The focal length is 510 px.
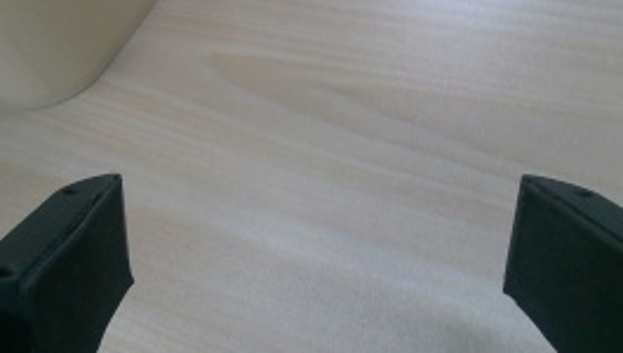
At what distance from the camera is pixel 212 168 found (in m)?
0.167

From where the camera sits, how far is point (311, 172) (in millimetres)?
162

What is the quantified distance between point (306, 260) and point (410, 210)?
33 mm

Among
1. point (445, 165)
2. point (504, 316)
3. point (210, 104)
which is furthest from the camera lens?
point (210, 104)

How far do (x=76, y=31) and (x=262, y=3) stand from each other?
0.241 ft

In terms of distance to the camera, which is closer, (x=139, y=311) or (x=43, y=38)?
(x=139, y=311)

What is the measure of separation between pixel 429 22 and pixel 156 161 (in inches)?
4.35

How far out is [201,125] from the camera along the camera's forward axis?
176 mm

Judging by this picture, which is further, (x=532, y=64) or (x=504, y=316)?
(x=532, y=64)

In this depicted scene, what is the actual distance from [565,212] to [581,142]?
3.33 inches

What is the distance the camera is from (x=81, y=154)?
0.577 ft

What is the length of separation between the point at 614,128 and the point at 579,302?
0.097 m

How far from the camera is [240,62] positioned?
191 millimetres

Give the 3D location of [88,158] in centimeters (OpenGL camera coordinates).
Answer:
(-7.9, 0.6, -17.4)

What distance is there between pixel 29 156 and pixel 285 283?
0.108 meters

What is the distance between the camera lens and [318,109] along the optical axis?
0.175 m

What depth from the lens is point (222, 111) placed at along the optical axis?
0.587ft

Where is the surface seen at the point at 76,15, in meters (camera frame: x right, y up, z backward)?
(-0.083, 0.057, -0.173)

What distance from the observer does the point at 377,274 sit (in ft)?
0.470

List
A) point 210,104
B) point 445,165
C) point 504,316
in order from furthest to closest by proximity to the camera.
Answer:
point 210,104 > point 445,165 > point 504,316

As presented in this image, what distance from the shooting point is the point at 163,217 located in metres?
0.159

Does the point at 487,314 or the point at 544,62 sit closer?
the point at 487,314

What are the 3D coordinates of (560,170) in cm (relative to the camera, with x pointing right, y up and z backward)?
(7.2, 0.2, -15.4)
